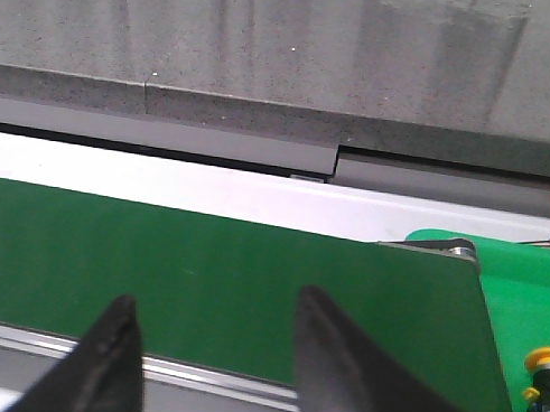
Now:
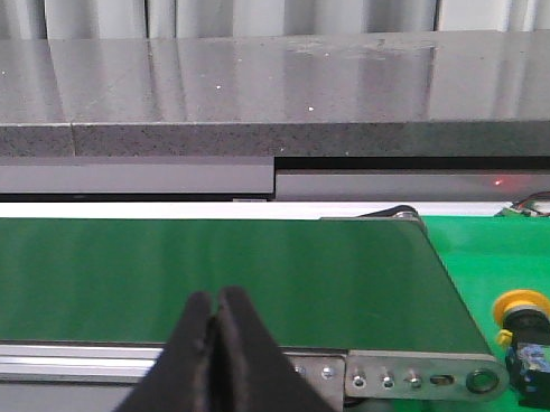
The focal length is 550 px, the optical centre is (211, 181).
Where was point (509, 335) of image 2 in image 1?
[536, 393]
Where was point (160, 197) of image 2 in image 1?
[221, 162]
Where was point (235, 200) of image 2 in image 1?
[293, 176]
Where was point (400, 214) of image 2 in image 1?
[457, 249]
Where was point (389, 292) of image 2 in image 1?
[432, 347]
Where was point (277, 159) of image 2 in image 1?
[342, 147]
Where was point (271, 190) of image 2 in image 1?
[331, 173]
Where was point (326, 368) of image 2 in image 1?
out of view
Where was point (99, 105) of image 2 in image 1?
[172, 60]
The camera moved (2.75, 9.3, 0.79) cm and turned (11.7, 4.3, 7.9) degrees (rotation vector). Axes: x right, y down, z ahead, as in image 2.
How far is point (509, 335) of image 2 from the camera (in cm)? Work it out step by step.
In image 1: (536, 393)
Lens distortion: small
Without the rotation = (536, 393) rotated by (-11.7, -4.3, -7.9) degrees = (545, 472)
Shift in y = 472 - 335 = 137 px
Pixels from centre = 472 - 181 = 291 px
Depth = (focal length * move down - pixels from centre * move ahead) / shift = (550 * 9.3 - 291 * 0.79) / 137 = (5115 - 229.89) / 137 = 4885.11 / 137 = 35.7 cm
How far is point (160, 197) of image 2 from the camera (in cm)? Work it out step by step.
In image 1: (221, 162)
Lens distortion: small
Without the rotation = (221, 162) rotated by (-11.7, -4.3, -7.9) degrees = (185, 277)
Shift in y = 277 - 197 = 80 px
Pixels from centre = 277 - 181 = 96 px
Depth = (focal length * move down - pixels from centre * move ahead) / shift = (550 * 9.3 - 96 * 0.79) / 80 = (5115 - 75.84) / 80 = 5039.16 / 80 = 63.0 cm
